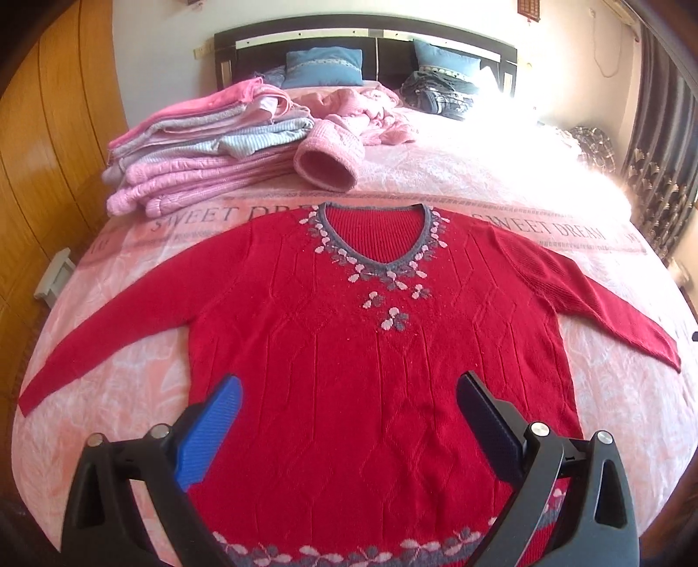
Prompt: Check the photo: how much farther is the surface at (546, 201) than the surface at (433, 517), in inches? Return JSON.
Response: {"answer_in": 13.2}

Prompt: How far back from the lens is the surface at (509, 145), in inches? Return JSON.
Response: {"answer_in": 29.6}

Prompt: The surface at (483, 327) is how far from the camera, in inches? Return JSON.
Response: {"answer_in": 10.3}

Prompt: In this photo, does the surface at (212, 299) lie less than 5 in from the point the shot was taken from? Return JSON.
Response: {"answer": false}

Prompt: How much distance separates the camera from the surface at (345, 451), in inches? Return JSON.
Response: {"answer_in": 7.5}

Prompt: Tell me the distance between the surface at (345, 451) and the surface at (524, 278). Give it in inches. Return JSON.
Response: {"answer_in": 12.3}

